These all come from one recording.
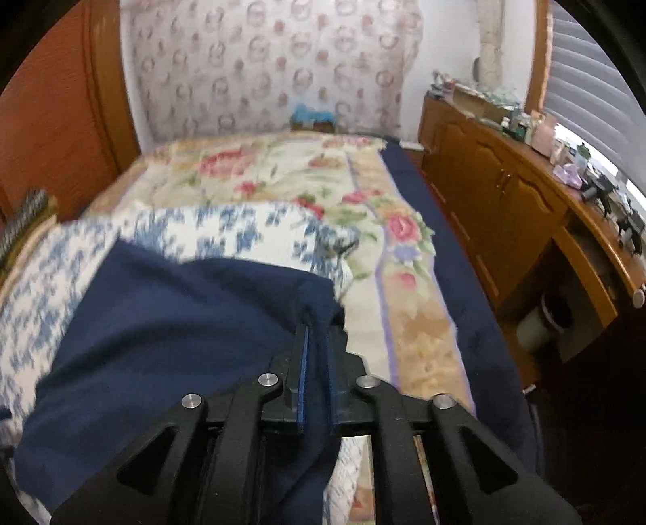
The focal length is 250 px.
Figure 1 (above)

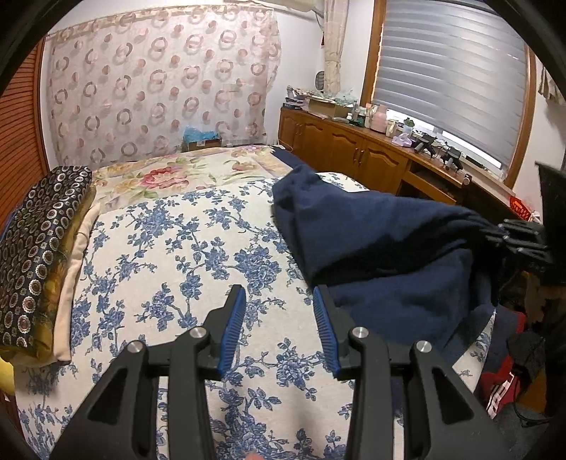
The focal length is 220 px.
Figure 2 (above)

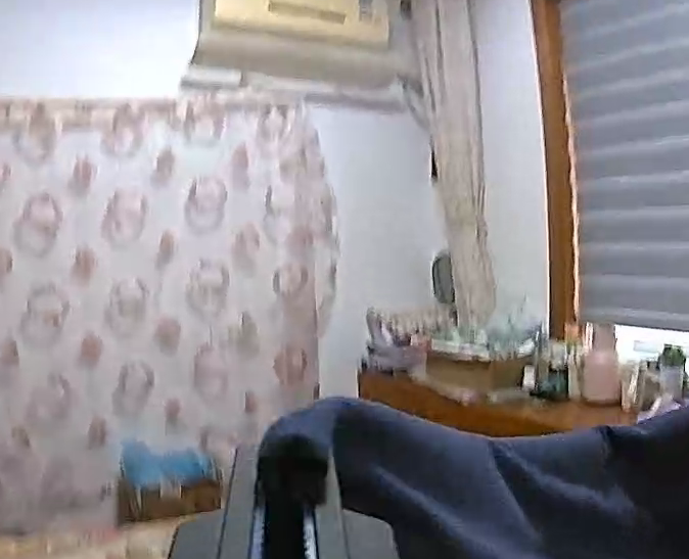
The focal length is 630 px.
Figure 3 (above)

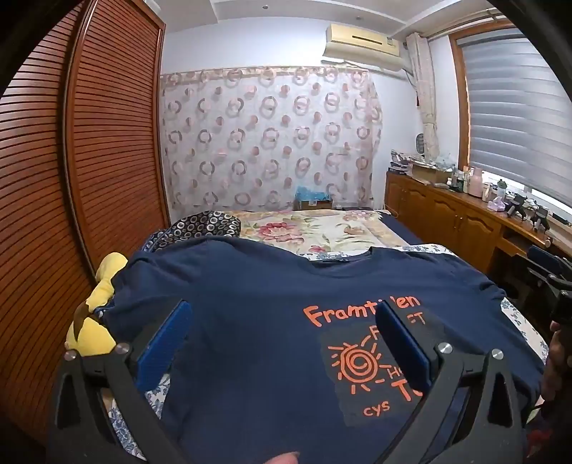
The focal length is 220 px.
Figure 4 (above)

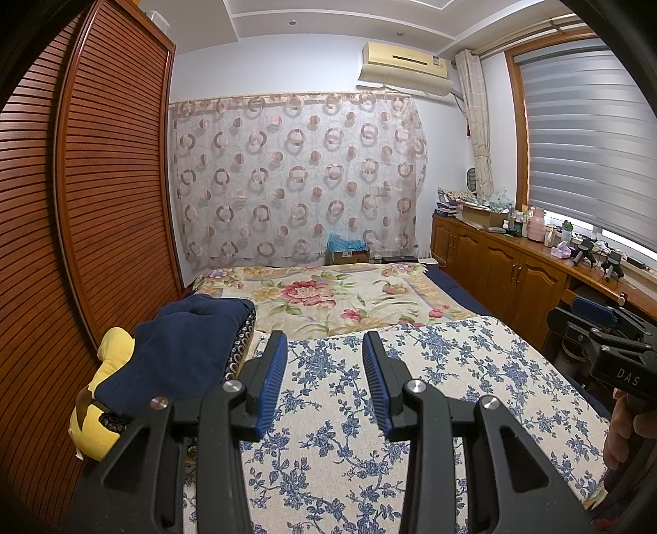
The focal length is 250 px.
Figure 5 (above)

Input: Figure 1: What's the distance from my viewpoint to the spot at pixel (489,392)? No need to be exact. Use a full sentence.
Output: From where the picture was taken, the spot at pixel (489,392) is about 34 centimeters away.
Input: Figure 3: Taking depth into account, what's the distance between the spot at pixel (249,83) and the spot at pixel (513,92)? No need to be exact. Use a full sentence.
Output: The direct distance between the spot at pixel (249,83) and the spot at pixel (513,92) works out to 103 centimeters.
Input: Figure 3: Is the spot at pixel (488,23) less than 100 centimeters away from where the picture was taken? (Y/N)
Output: N
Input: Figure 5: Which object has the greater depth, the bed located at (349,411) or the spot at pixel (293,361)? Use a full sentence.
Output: As for the bed located at (349,411) and the spot at pixel (293,361), the farther away is the spot at pixel (293,361).
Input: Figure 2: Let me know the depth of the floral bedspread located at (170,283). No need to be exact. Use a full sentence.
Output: The camera sees the floral bedspread located at (170,283) at a depth of 20 centimeters.
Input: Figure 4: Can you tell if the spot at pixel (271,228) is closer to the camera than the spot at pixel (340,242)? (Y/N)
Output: N
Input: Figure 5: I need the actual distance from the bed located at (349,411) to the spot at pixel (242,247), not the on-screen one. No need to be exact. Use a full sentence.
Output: The spot at pixel (242,247) lies at a distance from the bed located at (349,411) of about 195 centimeters.
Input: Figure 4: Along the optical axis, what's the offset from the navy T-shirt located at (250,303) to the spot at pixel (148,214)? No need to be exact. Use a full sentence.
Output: Relative to the navy T-shirt located at (250,303), the spot at pixel (148,214) is further back by 71 centimeters.
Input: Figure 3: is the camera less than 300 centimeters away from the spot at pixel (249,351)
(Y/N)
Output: Y
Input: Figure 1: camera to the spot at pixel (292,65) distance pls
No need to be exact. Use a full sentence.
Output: Relative to the camera, the spot at pixel (292,65) sits at a depth of 135 centimeters.
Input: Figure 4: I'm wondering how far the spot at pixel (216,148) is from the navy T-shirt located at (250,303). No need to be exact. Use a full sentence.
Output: distance from the navy T-shirt located at (250,303) to the spot at pixel (216,148) is roughly 195 centimeters
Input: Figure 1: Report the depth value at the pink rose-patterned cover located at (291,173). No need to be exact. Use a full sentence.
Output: The depth of the pink rose-patterned cover located at (291,173) is 90 centimeters.
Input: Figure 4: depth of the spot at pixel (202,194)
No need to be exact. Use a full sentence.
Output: The picture puts the spot at pixel (202,194) at a depth of 205 centimeters.
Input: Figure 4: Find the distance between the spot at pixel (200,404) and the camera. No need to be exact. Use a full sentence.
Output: The spot at pixel (200,404) has a depth from the camera of 16 centimeters.
